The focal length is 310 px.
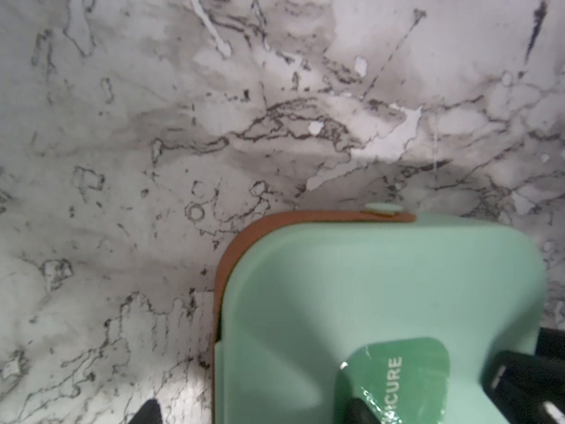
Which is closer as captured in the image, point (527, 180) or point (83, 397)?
point (83, 397)

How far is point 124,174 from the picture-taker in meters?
0.087

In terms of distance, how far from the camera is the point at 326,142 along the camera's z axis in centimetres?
10.4

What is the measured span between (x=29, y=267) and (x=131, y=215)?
3.2cm

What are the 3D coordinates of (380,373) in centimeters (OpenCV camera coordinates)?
(2.7, 4.3, 8.9)

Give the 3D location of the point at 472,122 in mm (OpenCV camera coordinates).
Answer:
(65, -28, 120)

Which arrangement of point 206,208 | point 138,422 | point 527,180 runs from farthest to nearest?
point 527,180
point 206,208
point 138,422

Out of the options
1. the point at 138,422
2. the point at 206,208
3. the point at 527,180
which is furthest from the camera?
the point at 527,180

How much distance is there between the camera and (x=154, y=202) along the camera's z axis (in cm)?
9.0

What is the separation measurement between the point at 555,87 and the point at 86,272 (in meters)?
0.171

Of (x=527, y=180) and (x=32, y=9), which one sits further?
(x=527, y=180)

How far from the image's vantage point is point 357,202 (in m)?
0.110

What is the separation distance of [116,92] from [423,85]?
9.6 cm

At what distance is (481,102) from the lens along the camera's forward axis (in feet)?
0.393

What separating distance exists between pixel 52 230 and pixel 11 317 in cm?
2.8

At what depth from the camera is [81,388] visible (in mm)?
90

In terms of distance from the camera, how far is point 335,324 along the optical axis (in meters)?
0.081

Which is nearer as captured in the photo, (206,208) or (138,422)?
(138,422)

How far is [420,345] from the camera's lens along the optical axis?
3.63 inches

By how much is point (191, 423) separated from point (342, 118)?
11.1cm

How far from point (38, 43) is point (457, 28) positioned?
125 mm

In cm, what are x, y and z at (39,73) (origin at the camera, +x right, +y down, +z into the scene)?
(-6.4, -3.4, 7.7)

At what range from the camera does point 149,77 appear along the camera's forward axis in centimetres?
8.6
